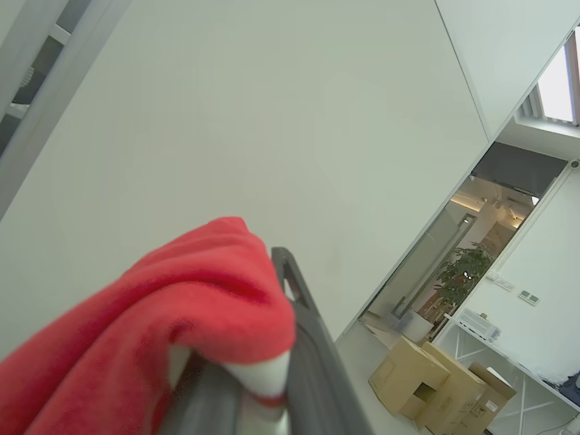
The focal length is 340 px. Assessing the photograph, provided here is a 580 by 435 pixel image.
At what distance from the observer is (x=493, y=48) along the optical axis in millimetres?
915

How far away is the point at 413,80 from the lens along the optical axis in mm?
785

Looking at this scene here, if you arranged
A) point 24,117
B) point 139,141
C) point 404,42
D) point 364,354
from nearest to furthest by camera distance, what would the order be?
1. point 24,117
2. point 139,141
3. point 404,42
4. point 364,354

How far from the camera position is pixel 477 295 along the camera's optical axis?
3.47m

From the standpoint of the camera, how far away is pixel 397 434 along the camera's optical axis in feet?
7.13

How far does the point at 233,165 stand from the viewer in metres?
0.62

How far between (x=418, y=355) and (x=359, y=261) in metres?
1.70

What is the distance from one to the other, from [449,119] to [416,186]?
18.6cm

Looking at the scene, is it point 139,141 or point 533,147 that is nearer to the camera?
point 139,141

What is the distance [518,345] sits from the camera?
3.17 metres

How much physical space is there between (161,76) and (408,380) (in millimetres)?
2486

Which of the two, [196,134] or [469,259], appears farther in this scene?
[469,259]

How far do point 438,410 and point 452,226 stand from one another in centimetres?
259.2

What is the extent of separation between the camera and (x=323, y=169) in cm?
74.8

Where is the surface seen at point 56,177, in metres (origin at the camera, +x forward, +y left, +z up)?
(0.454, 0.332, 0.058)

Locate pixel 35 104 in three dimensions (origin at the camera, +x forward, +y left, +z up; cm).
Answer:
(40.6, 32.5, 14.7)

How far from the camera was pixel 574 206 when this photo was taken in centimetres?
328.2
